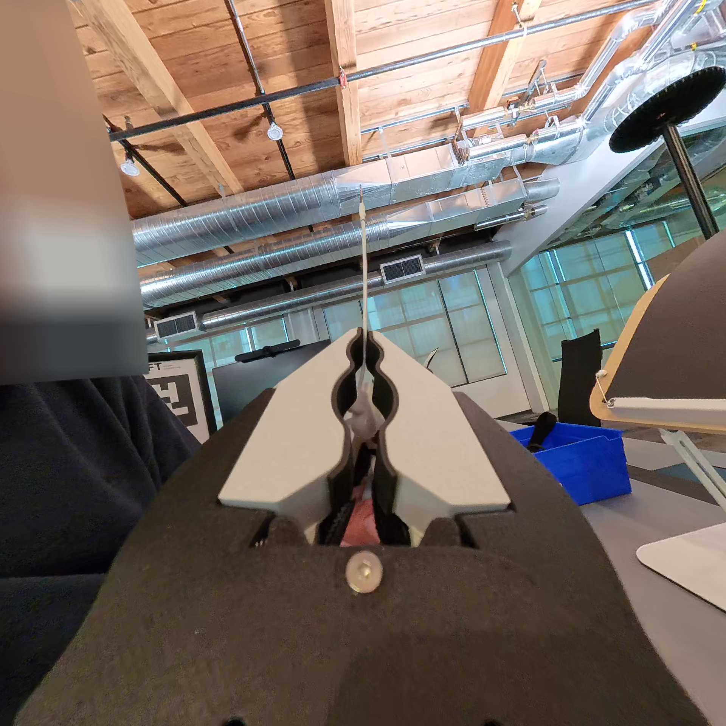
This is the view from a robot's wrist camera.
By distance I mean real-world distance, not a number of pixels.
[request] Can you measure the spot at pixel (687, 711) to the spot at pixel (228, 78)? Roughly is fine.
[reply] Looks like 128 inches.
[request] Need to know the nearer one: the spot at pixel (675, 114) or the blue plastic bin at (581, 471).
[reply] The blue plastic bin at (581, 471) sits closer.
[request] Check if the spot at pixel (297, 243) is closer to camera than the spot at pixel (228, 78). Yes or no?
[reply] No
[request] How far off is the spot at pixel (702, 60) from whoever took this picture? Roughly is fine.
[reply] I'd say 83 inches.
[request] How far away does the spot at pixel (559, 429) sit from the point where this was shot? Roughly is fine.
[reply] The depth is 26 inches.
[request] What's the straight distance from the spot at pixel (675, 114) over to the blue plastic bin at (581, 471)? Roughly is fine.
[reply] About 78 inches.
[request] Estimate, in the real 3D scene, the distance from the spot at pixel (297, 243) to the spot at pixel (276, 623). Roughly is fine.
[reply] About 153 inches apart.
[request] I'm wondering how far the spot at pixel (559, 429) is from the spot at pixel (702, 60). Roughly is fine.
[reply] I get 130 inches.
